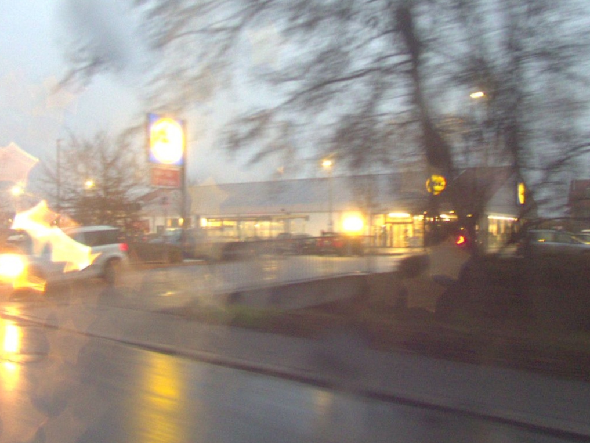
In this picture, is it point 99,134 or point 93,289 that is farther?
point 99,134

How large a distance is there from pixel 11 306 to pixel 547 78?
1205cm

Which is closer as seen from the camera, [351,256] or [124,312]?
[124,312]

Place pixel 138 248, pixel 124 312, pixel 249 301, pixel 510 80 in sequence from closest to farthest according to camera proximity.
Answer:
1. pixel 510 80
2. pixel 124 312
3. pixel 249 301
4. pixel 138 248

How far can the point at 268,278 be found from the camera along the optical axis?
41.7 feet

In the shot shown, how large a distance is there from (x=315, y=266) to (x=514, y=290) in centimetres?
563

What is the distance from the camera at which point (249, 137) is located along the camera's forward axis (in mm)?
12560

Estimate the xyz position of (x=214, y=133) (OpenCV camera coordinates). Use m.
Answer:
(-1.74, -1.83, 12.25)

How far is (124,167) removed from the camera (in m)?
28.9

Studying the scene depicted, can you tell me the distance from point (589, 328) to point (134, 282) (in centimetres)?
1216

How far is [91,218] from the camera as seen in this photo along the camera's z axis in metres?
24.7

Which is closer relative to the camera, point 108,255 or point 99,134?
point 108,255

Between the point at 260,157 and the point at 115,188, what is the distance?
14501 millimetres

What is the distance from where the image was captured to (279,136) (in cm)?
1340

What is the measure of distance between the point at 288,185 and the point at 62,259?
6.77 metres

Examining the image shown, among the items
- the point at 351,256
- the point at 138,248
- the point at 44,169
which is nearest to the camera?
the point at 351,256

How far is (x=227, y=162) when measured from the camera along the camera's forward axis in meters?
12.8

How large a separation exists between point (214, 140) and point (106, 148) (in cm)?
1448

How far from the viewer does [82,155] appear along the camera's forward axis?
87.6 feet

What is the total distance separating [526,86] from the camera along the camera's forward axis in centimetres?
881

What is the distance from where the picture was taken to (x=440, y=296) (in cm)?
1009

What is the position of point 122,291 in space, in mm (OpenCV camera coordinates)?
(-4500, 1754, 14650)

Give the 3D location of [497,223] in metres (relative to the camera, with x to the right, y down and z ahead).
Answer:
(3.01, 0.03, 9.02)
